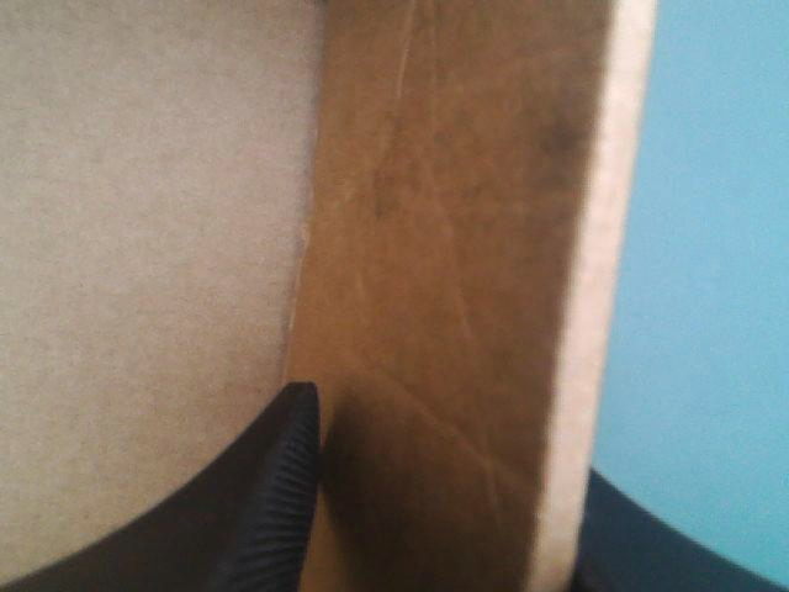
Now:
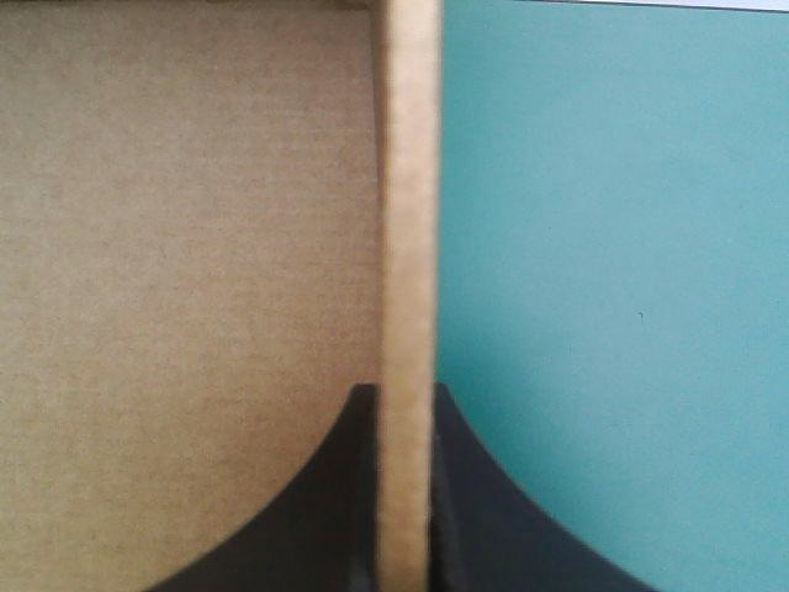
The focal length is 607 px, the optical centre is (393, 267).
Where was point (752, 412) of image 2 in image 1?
out of view
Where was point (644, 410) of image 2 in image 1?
[752, 392]
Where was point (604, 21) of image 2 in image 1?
out of view
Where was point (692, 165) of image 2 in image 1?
out of view
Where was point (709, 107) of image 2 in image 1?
out of view
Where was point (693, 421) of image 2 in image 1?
out of view
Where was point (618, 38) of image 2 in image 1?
out of view
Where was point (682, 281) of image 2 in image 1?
out of view
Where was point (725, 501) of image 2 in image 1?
out of view
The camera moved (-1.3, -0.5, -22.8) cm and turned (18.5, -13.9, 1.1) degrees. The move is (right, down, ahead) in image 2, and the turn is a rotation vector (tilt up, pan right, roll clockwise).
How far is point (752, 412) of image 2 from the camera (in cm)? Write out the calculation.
Match in image 1: out of view, so can't triangulate
Estimated depth: about 32.9 cm
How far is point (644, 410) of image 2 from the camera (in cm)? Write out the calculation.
Match in image 1: (752, 392)
Lens distortion: small
Corrected for the turn = (752, 392) rotated by (-18.5, 13.9, -1.1) degrees = (1078, 668)
Parallax in x = 1078 - 644 = 434 px
Pixels from centre = 1078 - 393 = 685 px
Depth = (focal length * move right - pixels from centre * move ahead) / parallax = (607 * (-1.3) - 685 * (-22.8)) / 434 = (-789.1 - (-15618)) / 434 = 14828.9 / 434 = 34.2 cm
